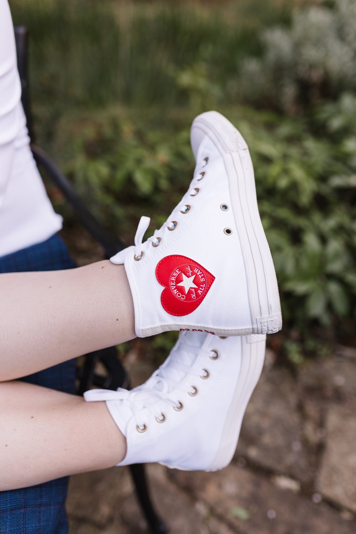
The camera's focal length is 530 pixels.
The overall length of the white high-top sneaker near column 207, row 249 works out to 23.4 cm.
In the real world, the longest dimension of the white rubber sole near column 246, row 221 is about 25.4 cm.
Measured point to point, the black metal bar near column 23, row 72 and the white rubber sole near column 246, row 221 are 40.3 cm apart.
